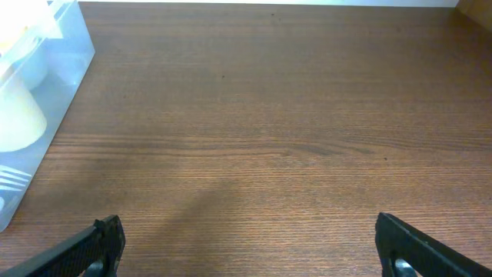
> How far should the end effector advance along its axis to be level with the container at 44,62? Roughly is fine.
About 20 centimeters.
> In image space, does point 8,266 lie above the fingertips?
No.
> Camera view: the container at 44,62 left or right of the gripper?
Left.
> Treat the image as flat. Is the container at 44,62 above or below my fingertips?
Above.
